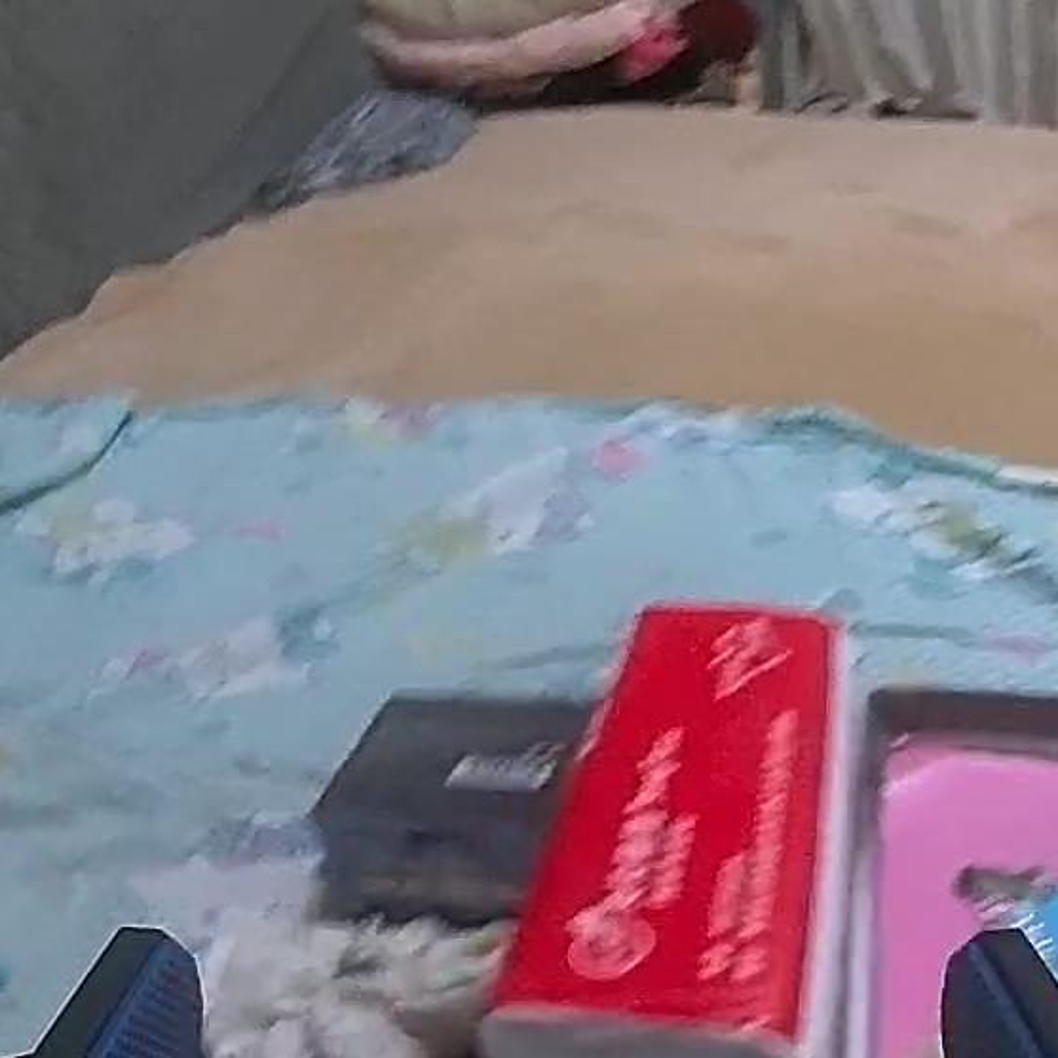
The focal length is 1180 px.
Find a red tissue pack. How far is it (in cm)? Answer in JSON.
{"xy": [661, 1015], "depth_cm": 23.9}
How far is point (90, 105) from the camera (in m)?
1.10
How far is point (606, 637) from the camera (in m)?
0.53
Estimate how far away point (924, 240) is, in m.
1.06
